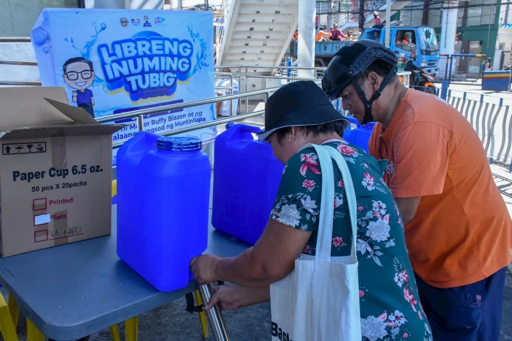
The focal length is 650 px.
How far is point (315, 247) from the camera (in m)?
1.808
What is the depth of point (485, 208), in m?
2.309
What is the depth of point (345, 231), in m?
1.809
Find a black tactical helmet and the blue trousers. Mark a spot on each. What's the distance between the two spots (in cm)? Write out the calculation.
Black tactical helmet: at (356, 68), depth ~ 222.5 cm
Blue trousers: at (465, 308), depth ~ 235.0 cm
Offset in the image plane ~ 94.3 cm
Depth offset = 235.0 - 222.5 = 12.5 cm
Distance = sqrt(offset in the image plane**2 + depth offset**2) = sqrt(94.3**2 + 12.5**2) = 95.1 cm
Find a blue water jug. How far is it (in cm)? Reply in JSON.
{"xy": [168, 212], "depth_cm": 187.8}
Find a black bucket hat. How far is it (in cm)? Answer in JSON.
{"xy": [298, 108], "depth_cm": 189.0}
